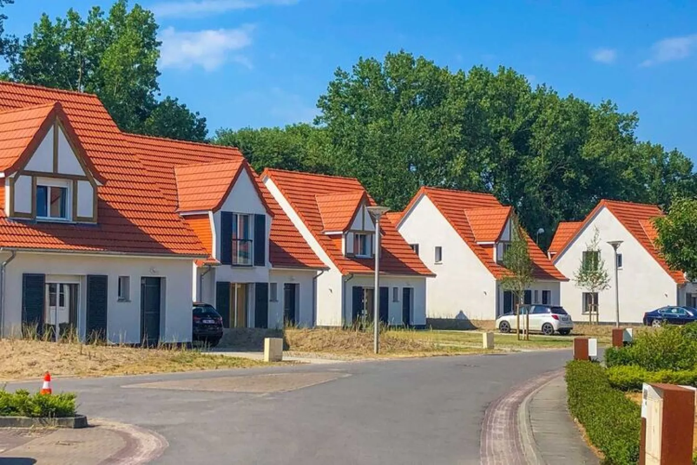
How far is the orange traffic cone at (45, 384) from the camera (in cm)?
1826.6
